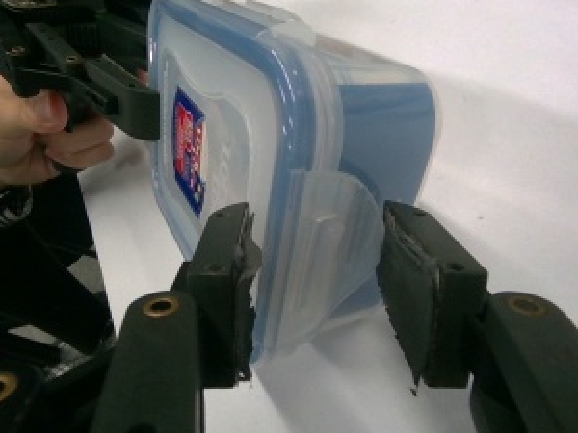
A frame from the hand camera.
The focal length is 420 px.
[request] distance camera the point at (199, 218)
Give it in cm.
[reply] 16.1 cm
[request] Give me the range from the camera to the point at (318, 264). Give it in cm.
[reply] 9.7 cm
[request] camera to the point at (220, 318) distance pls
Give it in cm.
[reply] 7.3 cm
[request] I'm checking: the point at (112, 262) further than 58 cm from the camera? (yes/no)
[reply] no
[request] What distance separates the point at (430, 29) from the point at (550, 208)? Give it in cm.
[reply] 11.3 cm
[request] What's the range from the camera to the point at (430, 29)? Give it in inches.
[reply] 7.9 in
